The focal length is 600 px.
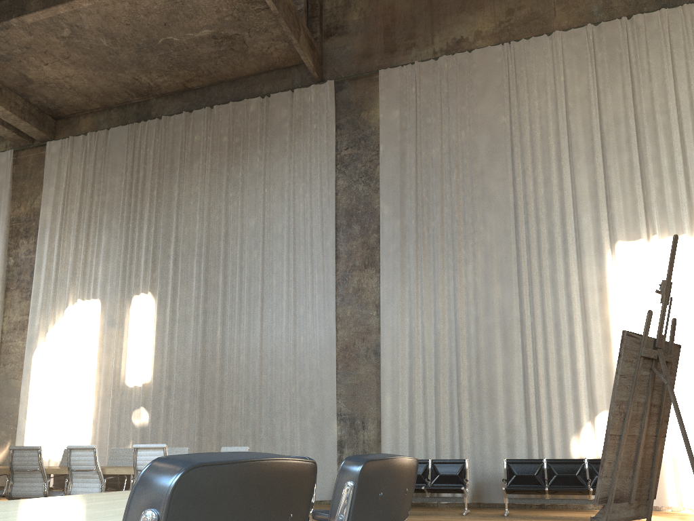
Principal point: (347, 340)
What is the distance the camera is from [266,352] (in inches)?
470

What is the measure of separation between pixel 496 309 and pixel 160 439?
23.7 feet

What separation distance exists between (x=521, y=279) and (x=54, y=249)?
10.9m

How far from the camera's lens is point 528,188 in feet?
35.4

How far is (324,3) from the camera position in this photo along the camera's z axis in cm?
1321

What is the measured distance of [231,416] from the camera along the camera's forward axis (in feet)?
39.2

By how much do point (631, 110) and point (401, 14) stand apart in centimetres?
520

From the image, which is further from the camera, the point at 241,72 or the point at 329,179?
the point at 241,72

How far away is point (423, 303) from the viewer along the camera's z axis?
11035 millimetres

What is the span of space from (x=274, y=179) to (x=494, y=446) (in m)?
7.05

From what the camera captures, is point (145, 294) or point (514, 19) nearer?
point (514, 19)

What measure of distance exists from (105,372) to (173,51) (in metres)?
7.06

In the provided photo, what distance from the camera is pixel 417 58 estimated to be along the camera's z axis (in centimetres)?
1222

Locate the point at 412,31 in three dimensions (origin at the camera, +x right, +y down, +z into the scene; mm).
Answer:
(1359, -6425, 12373)

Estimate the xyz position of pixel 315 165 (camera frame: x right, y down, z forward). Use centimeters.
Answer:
(-65, -364, 1235)

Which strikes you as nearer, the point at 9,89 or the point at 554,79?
the point at 554,79

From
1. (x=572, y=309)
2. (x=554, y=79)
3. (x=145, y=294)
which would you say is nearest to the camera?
(x=572, y=309)

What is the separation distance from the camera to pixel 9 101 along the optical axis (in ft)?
45.7

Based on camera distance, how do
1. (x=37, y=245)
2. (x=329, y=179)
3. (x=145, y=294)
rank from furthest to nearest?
1. (x=37, y=245)
2. (x=145, y=294)
3. (x=329, y=179)

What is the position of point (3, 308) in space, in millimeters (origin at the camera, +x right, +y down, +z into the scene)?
(-8448, -806, 14658)

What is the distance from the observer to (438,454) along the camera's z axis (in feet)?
34.4

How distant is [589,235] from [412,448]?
4.83 metres

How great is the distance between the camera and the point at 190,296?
41.9 feet
